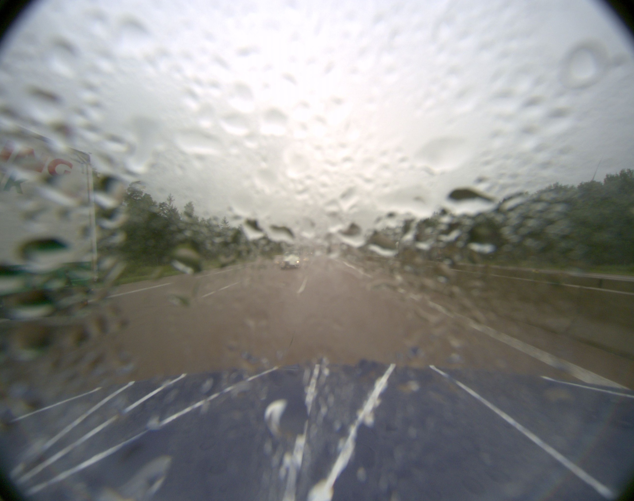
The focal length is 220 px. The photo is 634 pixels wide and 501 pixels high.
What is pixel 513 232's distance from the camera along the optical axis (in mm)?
51068

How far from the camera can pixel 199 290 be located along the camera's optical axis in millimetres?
10179

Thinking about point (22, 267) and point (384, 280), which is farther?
point (384, 280)

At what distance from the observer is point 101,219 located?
5.44 metres

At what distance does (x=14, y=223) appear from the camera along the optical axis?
3.96 metres

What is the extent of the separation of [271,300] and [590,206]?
56.4 meters

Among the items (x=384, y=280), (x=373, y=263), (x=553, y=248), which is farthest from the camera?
(x=553, y=248)

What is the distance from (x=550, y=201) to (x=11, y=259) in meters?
66.1

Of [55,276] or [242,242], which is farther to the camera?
[242,242]

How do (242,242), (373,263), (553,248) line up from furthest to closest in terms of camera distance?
(242,242), (553,248), (373,263)

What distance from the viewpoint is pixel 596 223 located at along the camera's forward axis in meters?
36.5

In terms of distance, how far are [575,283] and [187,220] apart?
5261 cm

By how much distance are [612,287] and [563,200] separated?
6302 centimetres

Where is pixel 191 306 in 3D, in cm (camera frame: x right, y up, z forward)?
(-411, -172, 722)

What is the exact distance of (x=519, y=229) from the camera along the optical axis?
5030cm

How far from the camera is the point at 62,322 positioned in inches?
221

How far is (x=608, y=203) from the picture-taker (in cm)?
3864

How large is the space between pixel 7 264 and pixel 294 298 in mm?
6128

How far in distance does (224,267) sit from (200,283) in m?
12.7

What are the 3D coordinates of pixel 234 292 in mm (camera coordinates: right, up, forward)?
(-3506, -1656, 9296)

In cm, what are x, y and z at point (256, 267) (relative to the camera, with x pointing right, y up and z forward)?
(-660, -156, 2399)

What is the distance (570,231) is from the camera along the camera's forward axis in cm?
3780

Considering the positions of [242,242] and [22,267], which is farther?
[242,242]
